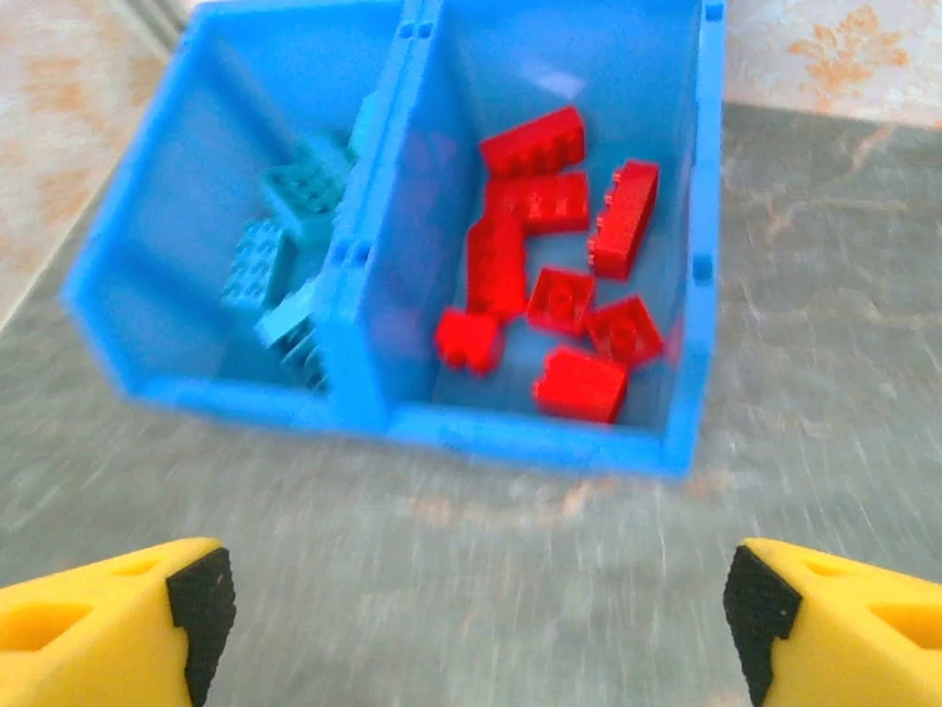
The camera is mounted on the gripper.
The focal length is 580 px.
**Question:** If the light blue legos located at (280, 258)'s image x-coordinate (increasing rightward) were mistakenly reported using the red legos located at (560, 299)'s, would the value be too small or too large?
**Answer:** too large

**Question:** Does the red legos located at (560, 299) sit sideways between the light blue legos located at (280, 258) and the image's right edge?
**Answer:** yes

